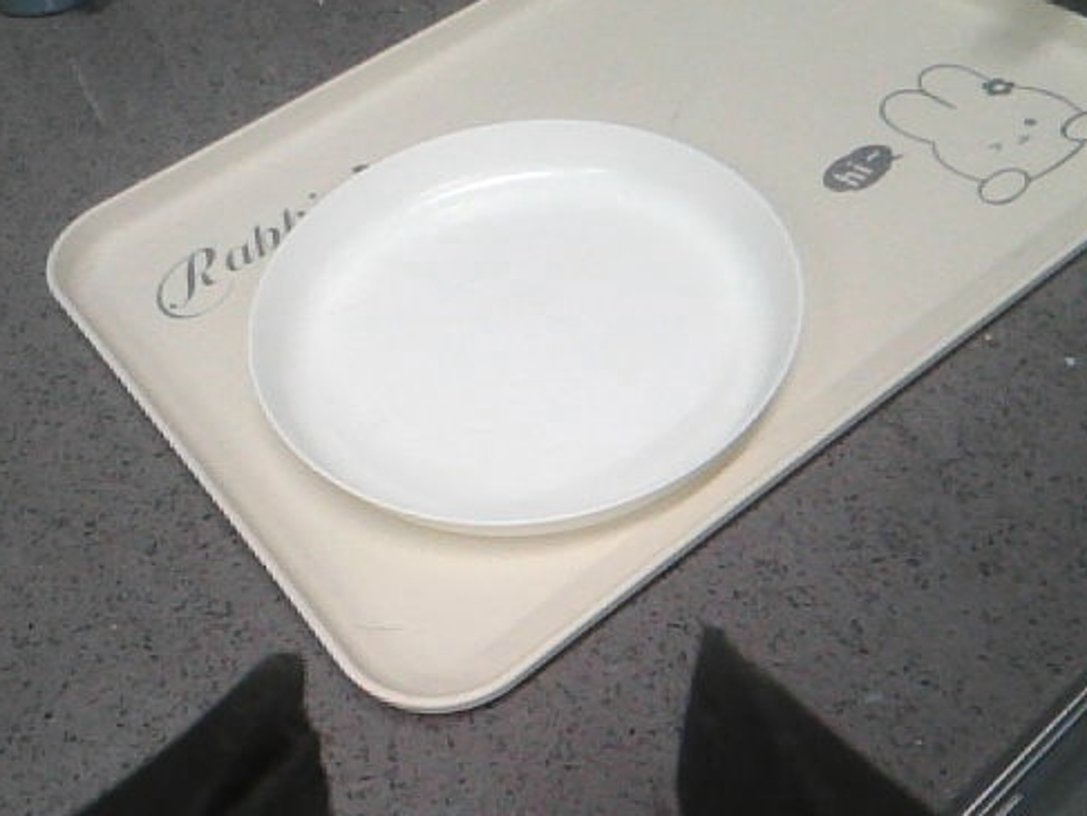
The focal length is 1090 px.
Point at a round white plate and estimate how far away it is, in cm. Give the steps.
Location: (522, 327)
Endpoints: (251, 327), (797, 327)
Apparent size = 797 - 251 = 546 px
Physical size: about 18.0 cm
Depth = focal length * physical size / apparent size = 1090 * 18.0 / 546 = 35.9 cm
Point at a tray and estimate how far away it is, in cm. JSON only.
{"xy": [940, 144], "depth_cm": 40.8}
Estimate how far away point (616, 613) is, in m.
0.31
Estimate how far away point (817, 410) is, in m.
0.34
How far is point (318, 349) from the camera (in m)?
0.38
